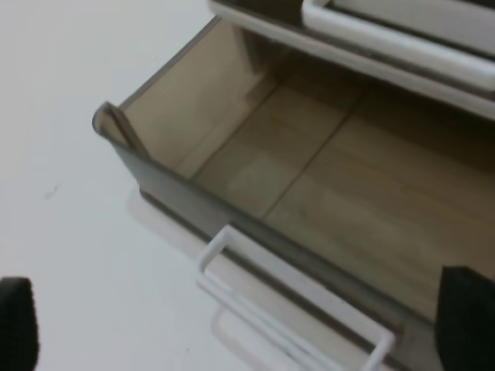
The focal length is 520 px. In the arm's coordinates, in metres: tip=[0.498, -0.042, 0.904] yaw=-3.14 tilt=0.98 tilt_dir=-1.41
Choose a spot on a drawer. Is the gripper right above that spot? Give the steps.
Drawer: pixel (331, 191)
Going straight down, the gripper lands: below the image
Gap right in the image ≈ 0.028 m
Gap up in the image ≈ 0.141 m
Image right, in the arm's axes = (cos(yaw), sin(yaw)) = (cos(-3.14), sin(-3.14)) = (-1.000, -0.002)
Image up, in the arm's axes = (-sin(yaw), cos(yaw)) = (0.002, -1.000)
Move = gap right × image right + gap up × image up = 0.028 × (-1.000, -0.002) + 0.141 × (0.002, -1.000) = (-0.028, -0.141) m
Goal = tip + move = (0.498, -0.042) + (-0.028, -0.141) = (0.470, -0.183) m
Distance to move = √((-0.028)² + (-0.141)²) = 0.144 m
Lined up (within 0.02 m)? 0.144 ≥ 0.02, so no
